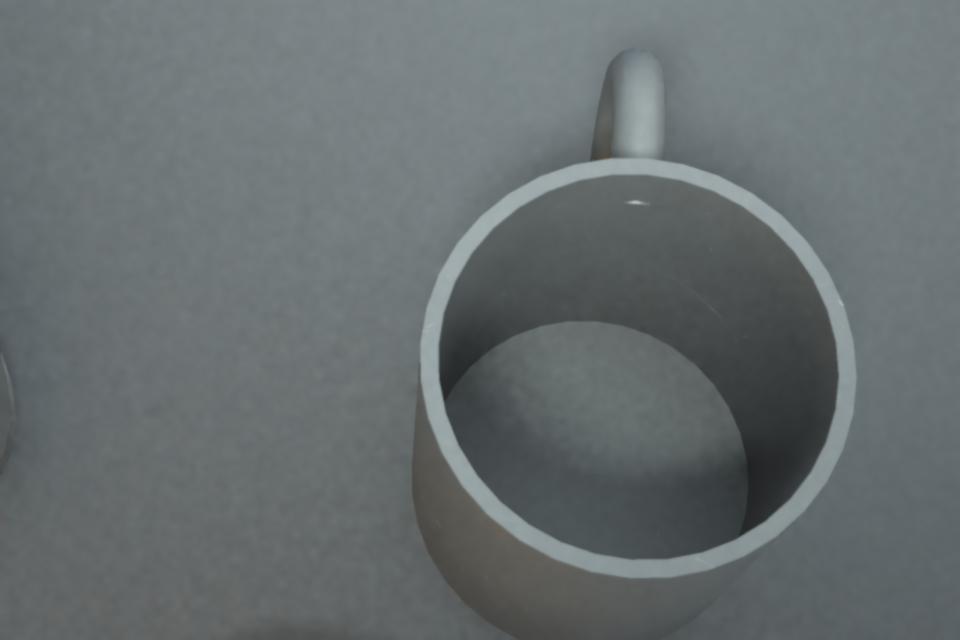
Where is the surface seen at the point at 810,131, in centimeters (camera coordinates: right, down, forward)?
(7.5, -4.3, 43.2)

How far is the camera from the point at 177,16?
43.3 centimetres

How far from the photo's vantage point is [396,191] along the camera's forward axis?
1.387 feet

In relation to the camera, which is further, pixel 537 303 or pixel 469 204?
pixel 469 204

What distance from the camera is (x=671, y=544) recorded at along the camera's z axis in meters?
0.397

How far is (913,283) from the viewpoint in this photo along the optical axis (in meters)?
0.422

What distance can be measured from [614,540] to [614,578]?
8.5cm

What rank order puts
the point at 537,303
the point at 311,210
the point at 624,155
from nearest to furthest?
the point at 624,155, the point at 537,303, the point at 311,210

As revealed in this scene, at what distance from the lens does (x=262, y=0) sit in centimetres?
43.6

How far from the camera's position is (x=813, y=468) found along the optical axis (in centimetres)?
31.8

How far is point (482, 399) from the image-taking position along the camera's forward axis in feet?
1.328

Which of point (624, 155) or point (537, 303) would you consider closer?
point (624, 155)

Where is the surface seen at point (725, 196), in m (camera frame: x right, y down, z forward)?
(0.043, -0.021, 0.332)

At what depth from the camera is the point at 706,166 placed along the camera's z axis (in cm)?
42.8

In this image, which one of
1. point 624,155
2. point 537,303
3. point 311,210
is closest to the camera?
point 624,155

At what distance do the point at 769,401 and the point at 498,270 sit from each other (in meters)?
0.063

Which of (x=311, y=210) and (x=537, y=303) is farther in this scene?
(x=311, y=210)

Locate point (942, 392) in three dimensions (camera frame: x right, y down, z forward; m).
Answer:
(0.101, 0.016, 0.415)

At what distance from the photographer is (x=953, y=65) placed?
43.9 centimetres

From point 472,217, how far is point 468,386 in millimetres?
40

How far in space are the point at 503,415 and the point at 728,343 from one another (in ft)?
0.169

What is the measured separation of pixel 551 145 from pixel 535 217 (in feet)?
0.297

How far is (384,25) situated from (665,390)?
0.106 metres
